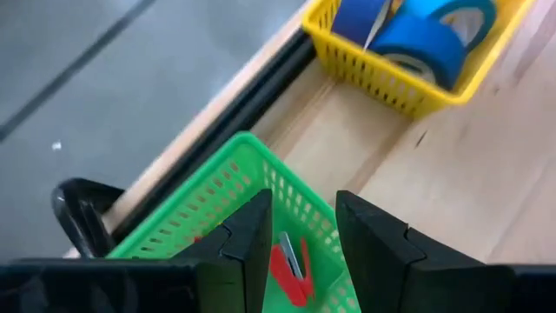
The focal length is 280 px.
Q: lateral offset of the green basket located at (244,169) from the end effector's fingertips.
left: 3.3 centimeters
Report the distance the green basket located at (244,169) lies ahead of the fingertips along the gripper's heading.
approximately 7.1 centimeters
